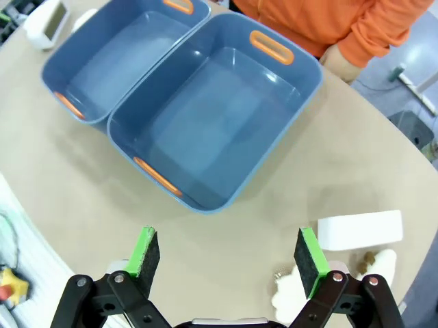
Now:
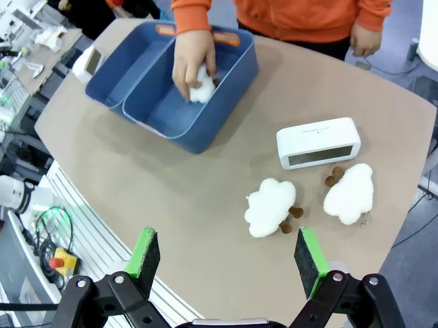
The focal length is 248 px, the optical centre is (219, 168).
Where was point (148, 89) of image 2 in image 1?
[145, 97]
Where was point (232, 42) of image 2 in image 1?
[281, 57]
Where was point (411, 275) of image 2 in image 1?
hidden
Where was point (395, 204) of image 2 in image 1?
[403, 282]
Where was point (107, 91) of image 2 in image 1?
[70, 75]
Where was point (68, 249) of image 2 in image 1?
[15, 270]
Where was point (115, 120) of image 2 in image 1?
[80, 122]
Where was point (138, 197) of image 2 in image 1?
[122, 252]
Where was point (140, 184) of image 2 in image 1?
[124, 234]
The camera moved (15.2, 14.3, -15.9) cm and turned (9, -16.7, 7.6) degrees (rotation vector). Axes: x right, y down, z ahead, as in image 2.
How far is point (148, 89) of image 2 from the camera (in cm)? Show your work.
In image 1: (145, 97)
Lens distortion: too large to triangulate
Estimated depth ≈ 53.8 cm
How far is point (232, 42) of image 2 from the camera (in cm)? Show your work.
In image 1: (281, 57)
Lens distortion: too large to triangulate
Estimated depth ≈ 51.6 cm
